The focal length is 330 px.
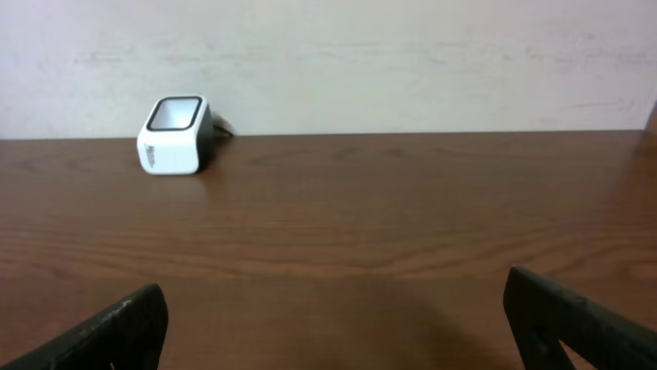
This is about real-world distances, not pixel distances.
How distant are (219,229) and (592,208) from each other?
449 mm

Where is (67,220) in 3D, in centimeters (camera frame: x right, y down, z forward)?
(-31.7, 4.5, 40.5)

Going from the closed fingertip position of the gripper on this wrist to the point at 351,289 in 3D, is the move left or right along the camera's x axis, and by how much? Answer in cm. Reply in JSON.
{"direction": "right", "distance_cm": 2.4}

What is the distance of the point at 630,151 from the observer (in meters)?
0.529

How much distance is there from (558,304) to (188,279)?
315 mm

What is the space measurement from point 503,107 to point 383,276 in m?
0.435

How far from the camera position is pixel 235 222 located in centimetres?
39.5

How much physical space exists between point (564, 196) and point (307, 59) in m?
0.422

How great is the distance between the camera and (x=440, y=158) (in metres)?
0.520

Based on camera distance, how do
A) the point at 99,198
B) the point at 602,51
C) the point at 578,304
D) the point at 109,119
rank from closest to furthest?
the point at 578,304, the point at 99,198, the point at 602,51, the point at 109,119

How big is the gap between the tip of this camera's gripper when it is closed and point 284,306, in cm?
21.1

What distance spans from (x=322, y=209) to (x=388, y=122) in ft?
0.867

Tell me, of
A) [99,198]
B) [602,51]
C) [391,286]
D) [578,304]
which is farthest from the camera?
[602,51]

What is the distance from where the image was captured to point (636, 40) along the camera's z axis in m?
0.527

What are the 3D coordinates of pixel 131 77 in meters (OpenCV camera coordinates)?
(-0.334, -0.183, 0.570)

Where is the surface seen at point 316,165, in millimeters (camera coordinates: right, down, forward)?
(-13, -27, 509)

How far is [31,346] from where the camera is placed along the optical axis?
0.264m

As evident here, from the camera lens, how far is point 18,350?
260 millimetres

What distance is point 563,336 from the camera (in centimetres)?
7.1

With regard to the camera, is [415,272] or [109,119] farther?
[109,119]

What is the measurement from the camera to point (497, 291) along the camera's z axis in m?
0.298

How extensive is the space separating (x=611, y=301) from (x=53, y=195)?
650 mm

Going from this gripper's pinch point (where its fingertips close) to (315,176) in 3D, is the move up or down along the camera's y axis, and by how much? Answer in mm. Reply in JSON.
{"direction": "up", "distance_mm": 46}

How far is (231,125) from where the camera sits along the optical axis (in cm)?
61.1

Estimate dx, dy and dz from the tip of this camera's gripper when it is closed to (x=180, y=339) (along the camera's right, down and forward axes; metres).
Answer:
(-0.117, 0.090, 0.171)

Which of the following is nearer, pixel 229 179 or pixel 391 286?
pixel 391 286

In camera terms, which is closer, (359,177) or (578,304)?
(578,304)
